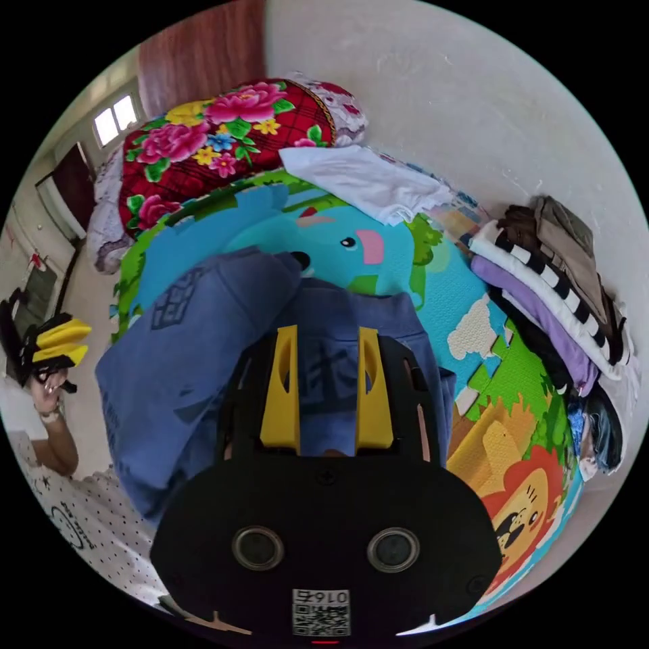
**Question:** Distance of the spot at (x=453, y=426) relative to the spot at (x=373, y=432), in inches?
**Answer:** I get 6.8 in.

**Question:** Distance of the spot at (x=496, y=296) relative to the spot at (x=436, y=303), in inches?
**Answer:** I get 5.1 in.

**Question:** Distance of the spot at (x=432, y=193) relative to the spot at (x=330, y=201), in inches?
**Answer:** I get 9.8 in.

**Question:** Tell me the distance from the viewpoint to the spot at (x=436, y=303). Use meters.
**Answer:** Looks like 0.230 m.

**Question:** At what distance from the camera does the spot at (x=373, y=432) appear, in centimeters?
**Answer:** Depth: 6.2 cm.

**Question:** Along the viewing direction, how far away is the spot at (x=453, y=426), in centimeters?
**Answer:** I'd say 16.5 cm.

